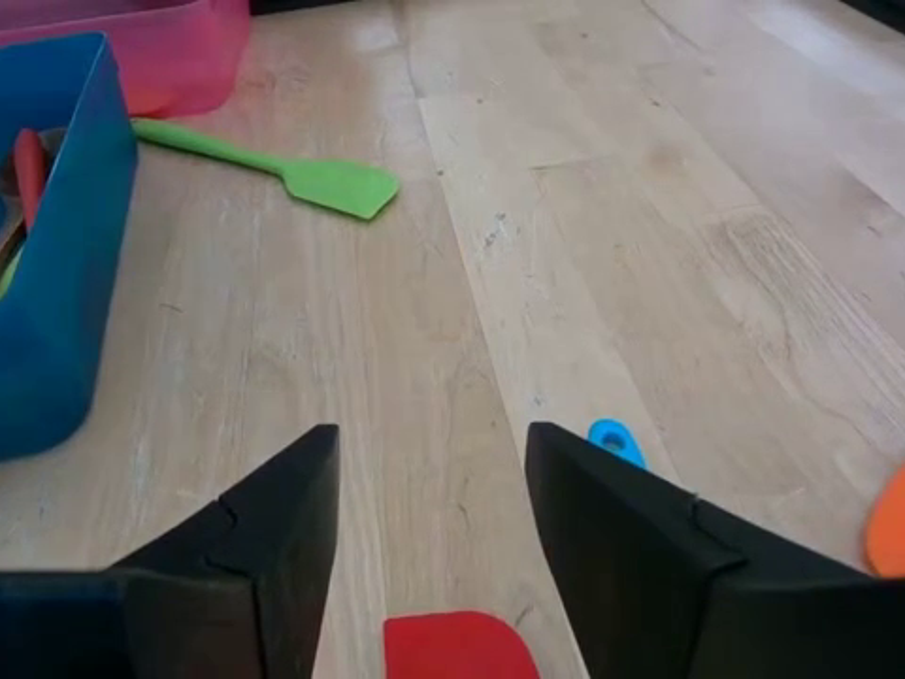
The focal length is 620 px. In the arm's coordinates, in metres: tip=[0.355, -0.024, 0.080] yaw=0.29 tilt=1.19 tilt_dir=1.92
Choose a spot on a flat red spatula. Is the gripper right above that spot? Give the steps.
Flat red spatula: pixel (457, 647)
Going straight down, the gripper lands at: (452, 632)
Error right in the image ≈ 0.001 m
Error up in the image ≈ -0.003 m
Image right, in the arm's axes = (cos(yaw), sin(yaw)) = (cos(0.29), sin(0.29)) = (0.958, 0.286)
Image up, in the arm's axes = (-sin(yaw), cos(yaw)) = (-0.286, 0.958)
Move = error right · image right + error up · image up = 0.001 · (0.958, 0.286) + (-0.003) · (-0.286, 0.958) = (0.002, -0.003) m
Target = tip + move = (0.355, -0.024) + (0.002, -0.003) = (0.357, -0.027) m
Length of the move = √(0.002² + (-0.003)²) = 0.004 m
Lined up (within 0.02 m)? 0.004 < 0.02, so yes
